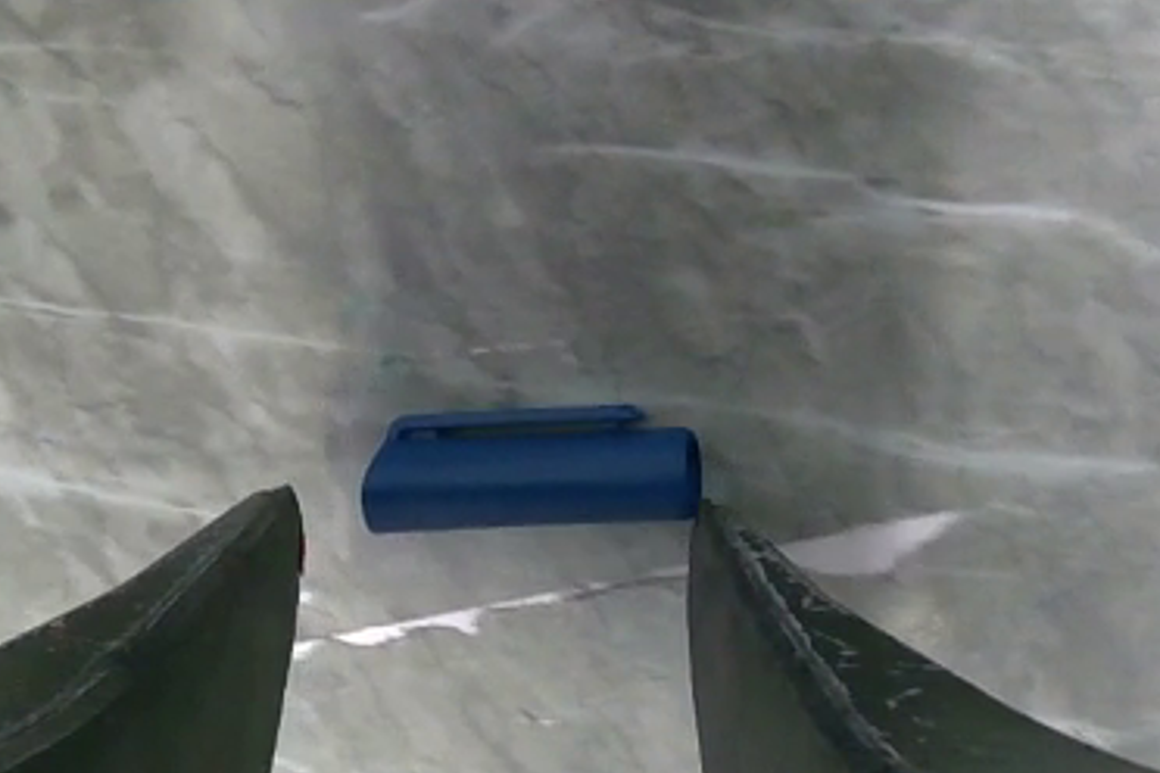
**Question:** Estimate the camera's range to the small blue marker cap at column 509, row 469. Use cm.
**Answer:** about 14.8 cm

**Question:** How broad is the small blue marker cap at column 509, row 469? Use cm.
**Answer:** about 1.4 cm

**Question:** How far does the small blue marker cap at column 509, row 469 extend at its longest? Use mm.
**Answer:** about 42 mm

